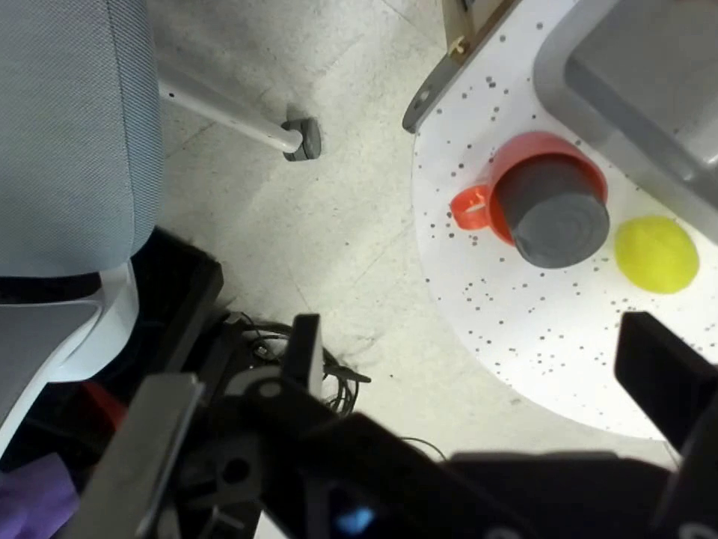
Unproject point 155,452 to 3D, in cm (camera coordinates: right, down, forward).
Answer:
(-3.4, 3.1, 9.4)

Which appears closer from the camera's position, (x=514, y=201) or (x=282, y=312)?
(x=514, y=201)

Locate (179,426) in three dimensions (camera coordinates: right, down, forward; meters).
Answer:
(-0.032, 0.028, 0.101)

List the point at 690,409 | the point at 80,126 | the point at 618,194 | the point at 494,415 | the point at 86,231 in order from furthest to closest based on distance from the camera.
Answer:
1. the point at 494,415
2. the point at 86,231
3. the point at 80,126
4. the point at 618,194
5. the point at 690,409

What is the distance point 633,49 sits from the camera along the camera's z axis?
12.67 inches

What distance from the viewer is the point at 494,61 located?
0.28 metres

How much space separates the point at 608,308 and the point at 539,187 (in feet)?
0.47

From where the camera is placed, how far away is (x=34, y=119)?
0.43m

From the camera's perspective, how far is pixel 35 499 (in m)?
0.65

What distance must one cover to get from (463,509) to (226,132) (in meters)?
0.94

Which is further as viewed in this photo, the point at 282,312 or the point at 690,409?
the point at 282,312

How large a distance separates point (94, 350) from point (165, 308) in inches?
20.89

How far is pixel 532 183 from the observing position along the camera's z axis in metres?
0.25

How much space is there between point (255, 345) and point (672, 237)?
945 mm

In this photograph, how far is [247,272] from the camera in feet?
3.61

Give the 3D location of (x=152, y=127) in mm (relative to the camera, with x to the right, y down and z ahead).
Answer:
(-169, -116, 457)

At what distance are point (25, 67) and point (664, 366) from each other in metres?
0.45

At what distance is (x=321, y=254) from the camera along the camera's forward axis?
105.8 cm

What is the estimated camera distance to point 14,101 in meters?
0.42

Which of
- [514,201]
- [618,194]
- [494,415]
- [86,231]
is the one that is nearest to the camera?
[514,201]

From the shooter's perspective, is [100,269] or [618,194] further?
[100,269]

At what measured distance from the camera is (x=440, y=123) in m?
0.30

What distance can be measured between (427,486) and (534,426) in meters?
1.33
